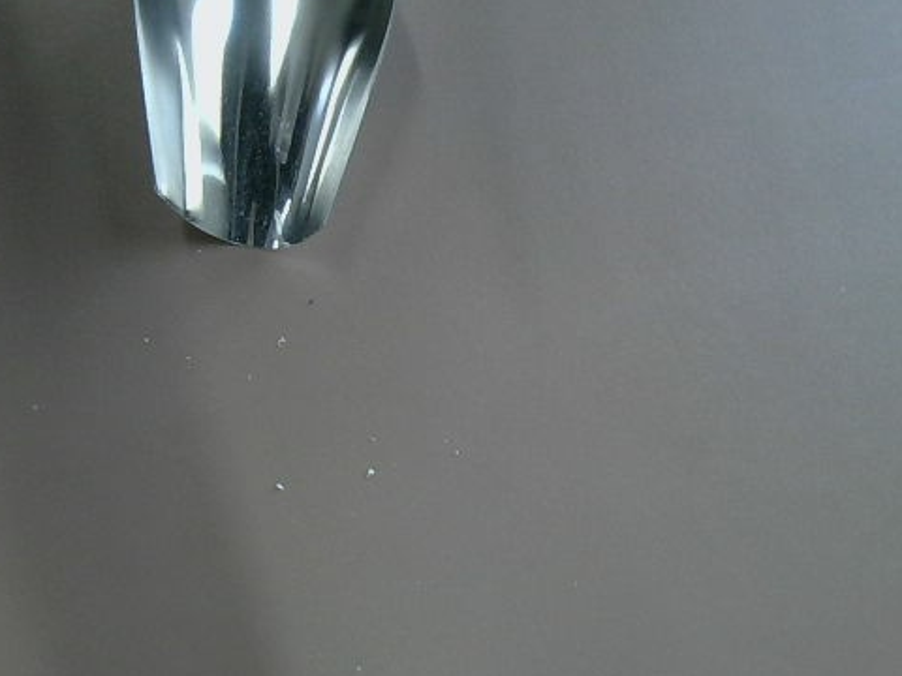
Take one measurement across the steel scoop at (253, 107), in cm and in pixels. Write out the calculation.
Actual span ≈ 8.3 cm
Opposite edges: (145, 107), (367, 107)
Apparent span = 367 − 145 = 222 px
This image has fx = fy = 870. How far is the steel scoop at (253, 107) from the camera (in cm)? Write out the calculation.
Distance = focal length × actual span / apparent span = 870 × 8.3 / 222 = 32.5 cm
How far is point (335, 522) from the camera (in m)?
0.374
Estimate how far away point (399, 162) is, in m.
0.364
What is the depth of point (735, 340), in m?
0.379
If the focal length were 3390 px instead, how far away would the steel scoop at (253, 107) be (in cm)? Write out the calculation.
Distance = focal length × actual span / apparent span = 3390 × 8.3 / 222 = 126.7 cm
